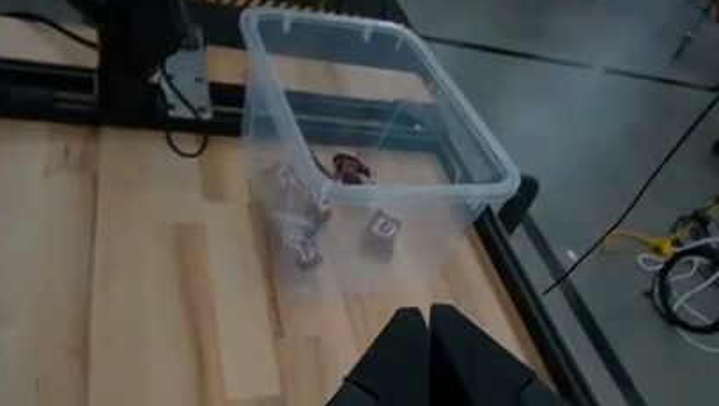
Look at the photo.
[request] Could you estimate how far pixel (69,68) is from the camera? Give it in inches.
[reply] 23.6 inches.
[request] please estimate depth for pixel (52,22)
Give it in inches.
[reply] 26.1 inches.
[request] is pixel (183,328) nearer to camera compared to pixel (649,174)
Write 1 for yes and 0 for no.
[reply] 1
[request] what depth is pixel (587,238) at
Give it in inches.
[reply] 86.9 inches.
